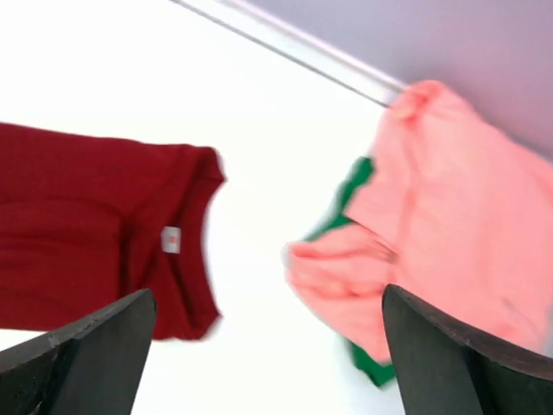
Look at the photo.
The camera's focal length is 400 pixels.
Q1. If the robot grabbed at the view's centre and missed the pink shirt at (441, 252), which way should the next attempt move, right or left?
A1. Right.

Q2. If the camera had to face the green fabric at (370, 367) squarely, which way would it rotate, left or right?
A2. Right.

